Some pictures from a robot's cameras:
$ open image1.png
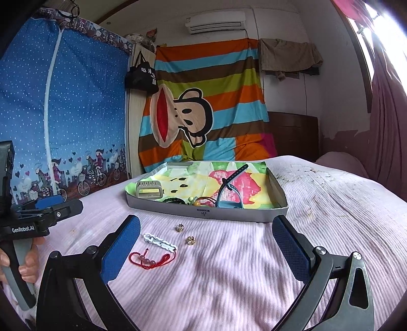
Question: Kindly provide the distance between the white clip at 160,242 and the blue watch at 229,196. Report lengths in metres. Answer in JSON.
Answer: {"value_m": 0.205}

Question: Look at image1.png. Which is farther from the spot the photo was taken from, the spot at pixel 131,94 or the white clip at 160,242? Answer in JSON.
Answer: {"value": "spot at pixel 131,94"}

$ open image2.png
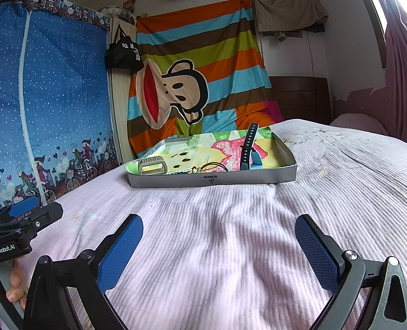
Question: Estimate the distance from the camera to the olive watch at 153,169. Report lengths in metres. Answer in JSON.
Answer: {"value_m": 0.392}

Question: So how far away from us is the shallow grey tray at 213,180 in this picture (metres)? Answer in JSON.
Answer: {"value_m": 0.326}

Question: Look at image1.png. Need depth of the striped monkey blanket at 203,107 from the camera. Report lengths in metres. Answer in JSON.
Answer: {"value_m": 1.547}

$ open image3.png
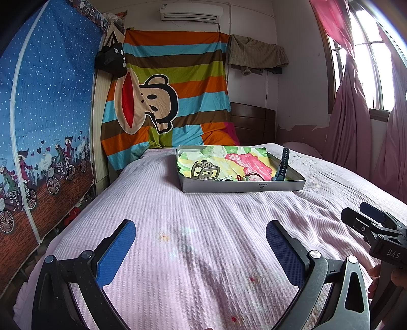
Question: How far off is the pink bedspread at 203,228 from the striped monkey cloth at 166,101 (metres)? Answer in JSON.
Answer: {"value_m": 1.511}

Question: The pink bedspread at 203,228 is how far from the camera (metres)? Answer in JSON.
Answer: {"value_m": 0.208}

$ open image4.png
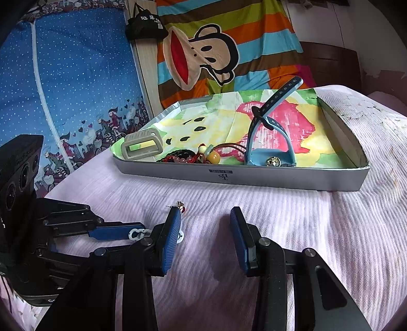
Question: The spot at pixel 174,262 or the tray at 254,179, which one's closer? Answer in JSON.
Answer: {"value": "spot at pixel 174,262"}

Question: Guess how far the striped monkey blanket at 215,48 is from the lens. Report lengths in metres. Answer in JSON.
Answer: {"value_m": 1.134}

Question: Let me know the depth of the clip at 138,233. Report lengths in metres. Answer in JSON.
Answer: {"value_m": 0.131}

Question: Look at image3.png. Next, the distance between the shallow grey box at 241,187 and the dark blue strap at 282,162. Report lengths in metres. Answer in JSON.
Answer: {"value_m": 0.132}

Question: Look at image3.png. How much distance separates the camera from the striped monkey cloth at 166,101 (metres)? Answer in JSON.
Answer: {"value_m": 1.418}

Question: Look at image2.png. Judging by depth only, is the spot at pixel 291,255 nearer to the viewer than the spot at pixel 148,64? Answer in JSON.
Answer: {"value": true}

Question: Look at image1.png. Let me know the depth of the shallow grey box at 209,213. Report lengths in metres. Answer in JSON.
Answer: {"value_m": 0.282}

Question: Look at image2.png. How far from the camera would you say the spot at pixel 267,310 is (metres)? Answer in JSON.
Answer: {"value_m": 0.108}

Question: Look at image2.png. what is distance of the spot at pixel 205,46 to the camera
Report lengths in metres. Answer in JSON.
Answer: {"value_m": 1.486}

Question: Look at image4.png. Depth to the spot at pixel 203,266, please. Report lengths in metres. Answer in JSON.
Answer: {"value_m": 0.097}

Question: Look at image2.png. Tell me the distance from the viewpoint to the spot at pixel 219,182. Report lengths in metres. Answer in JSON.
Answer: {"value_m": 0.326}

